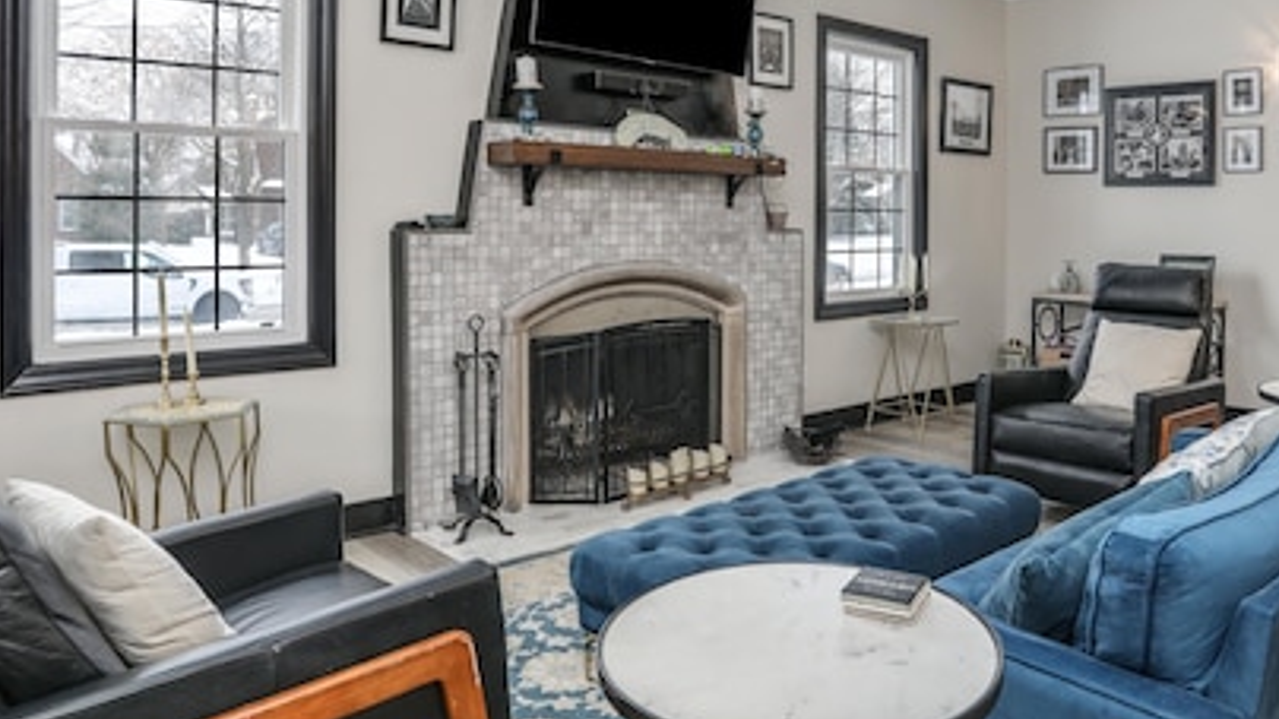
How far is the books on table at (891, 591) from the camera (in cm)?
168.5
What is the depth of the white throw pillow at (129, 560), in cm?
156.1
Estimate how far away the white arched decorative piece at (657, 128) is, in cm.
465.2
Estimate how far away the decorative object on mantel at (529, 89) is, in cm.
418.6
